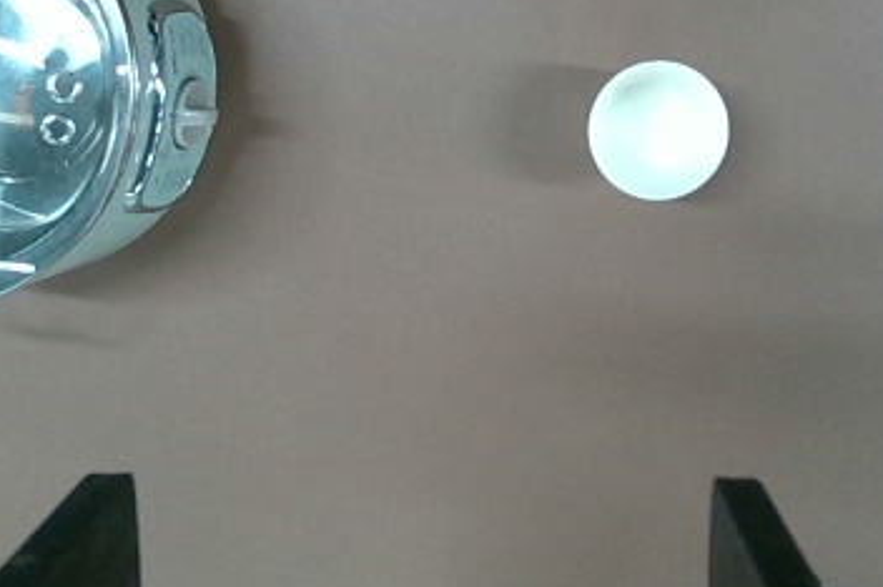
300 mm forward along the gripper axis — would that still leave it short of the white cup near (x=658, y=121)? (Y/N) Y
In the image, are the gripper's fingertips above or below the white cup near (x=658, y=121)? Below
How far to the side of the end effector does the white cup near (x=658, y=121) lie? Right 4.3 in
